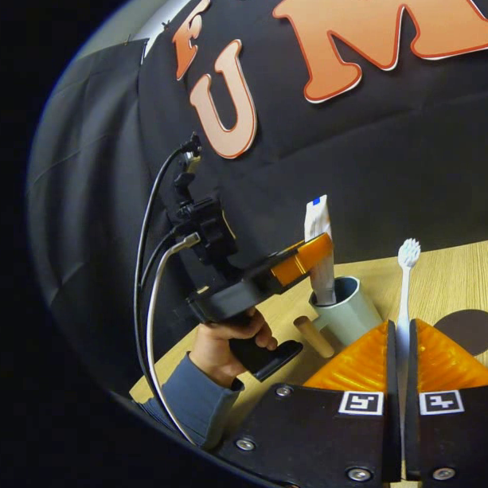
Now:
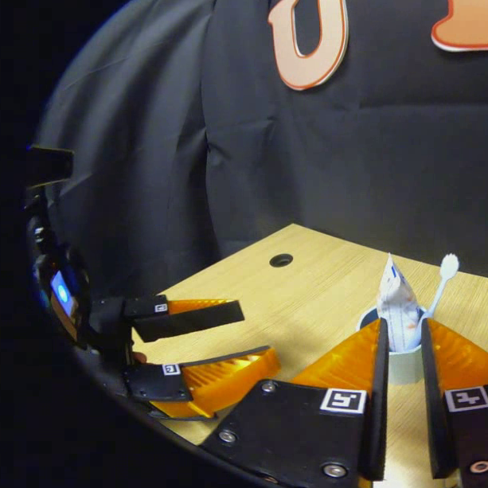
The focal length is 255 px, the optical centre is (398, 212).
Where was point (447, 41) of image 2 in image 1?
[315, 97]
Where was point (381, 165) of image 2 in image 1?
[307, 194]
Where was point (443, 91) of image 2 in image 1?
[324, 131]
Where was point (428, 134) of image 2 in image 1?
[326, 162]
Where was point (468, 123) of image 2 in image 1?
[347, 146]
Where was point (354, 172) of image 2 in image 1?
[291, 207]
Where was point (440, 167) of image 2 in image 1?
[343, 181]
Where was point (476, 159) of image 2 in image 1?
[362, 167]
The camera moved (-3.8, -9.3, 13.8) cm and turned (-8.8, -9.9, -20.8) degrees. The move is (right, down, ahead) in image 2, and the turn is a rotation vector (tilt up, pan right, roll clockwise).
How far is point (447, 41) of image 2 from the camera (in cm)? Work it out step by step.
In image 1: (315, 97)
Lens distortion: too large to triangulate
Estimated depth ≈ 23.6 cm
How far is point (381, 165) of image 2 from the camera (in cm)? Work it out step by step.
In image 1: (307, 194)
Lens distortion: too large to triangulate
Estimated depth ≈ 41.0 cm
